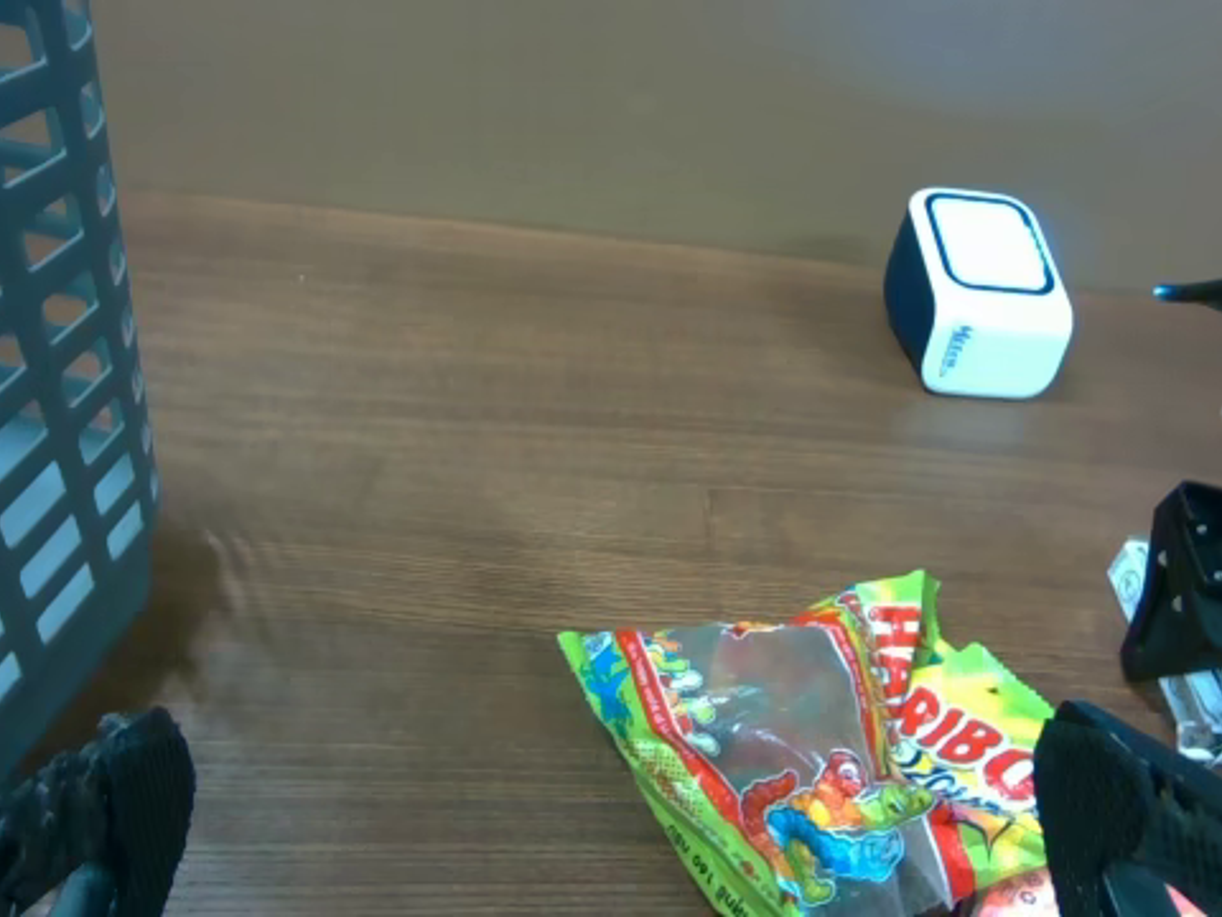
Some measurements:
Q: For a person standing where the camera is and facing the same way, which hand, right or left, is nearer to the white barcode scanner?
A: right
Q: With x growing to the right, is centre_x minus the white barcode scanner's x greater than zero?
A: no
